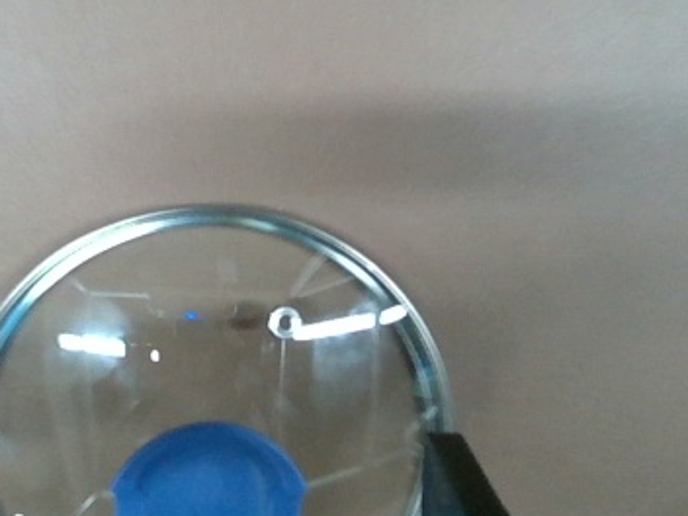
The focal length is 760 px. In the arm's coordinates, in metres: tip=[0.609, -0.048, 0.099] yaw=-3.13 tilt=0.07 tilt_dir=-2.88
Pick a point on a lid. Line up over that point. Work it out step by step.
Lid: at (200, 395)
Spot straight below the gripper: (198, 347)
Gap right in the picture ≈ 0.001 m
Gap up in the picture ≈ -0.017 m
Picture right, in the arm's axes = (cos(yaw), sin(yaw)) = (cos(-3.13), sin(-3.13)) = (-1.000, -0.012)
Picture up, in the arm's axes = (-sin(yaw), cos(yaw)) = (0.012, -1.000)
Move = gap right × picture right + gap up × picture up = 0.001 × (-1.000, -0.012) + (-0.017) × (0.012, -1.000) = (-0.001, 0.017) m
Target = tip + move = (0.609, -0.048) + (-0.001, 0.017) = (0.608, -0.031) m
Distance to move = √((-0.001)² + 0.017²) = 0.017 m
Lined up already (within 0.02 m)? 0.017 < 0.02, so yes
